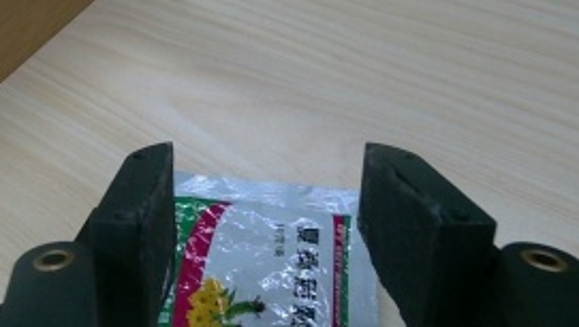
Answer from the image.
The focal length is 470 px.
The depth of the foil tea sachet @ (261, 293) is 14.2 cm.
Compared with the point at (71, 118), the point at (477, 20) is farther from the lens by 3.2 cm.
Of the point at (571, 137) and the point at (293, 13), the one in front from the camera's view is the point at (571, 137).
Seen from the camera, the point at (120, 223) lies at a depth of 6.7 cm.
The depth of the point at (562, 127) is 19.4 cm.
Between the point at (477, 20) and the foil tea sachet @ (261, 293), the distance is 16.7 cm.
